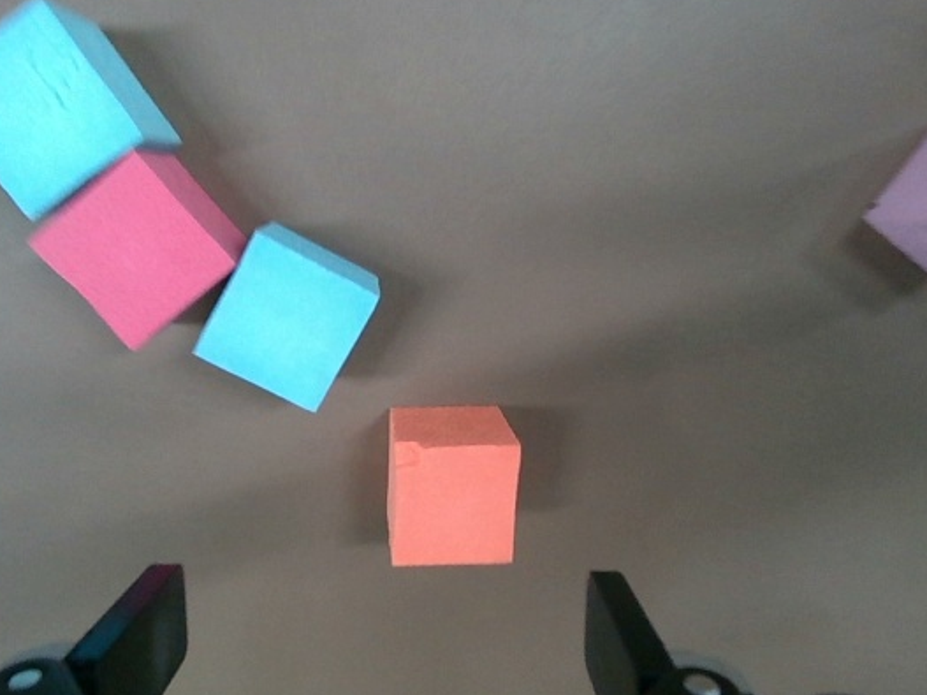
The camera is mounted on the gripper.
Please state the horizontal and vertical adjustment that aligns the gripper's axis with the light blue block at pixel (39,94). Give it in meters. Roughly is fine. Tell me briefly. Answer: Move the gripper 0.14 meters left and 0.15 meters up.
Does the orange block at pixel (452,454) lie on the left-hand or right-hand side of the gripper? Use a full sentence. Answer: The orange block at pixel (452,454) is positioned to the gripper's right.
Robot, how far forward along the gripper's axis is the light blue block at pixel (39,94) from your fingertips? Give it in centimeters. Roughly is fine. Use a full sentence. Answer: For the fingertips to be even with the light blue block at pixel (39,94), the arm must advance 11 centimeters.
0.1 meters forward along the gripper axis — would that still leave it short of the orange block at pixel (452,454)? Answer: Yes.
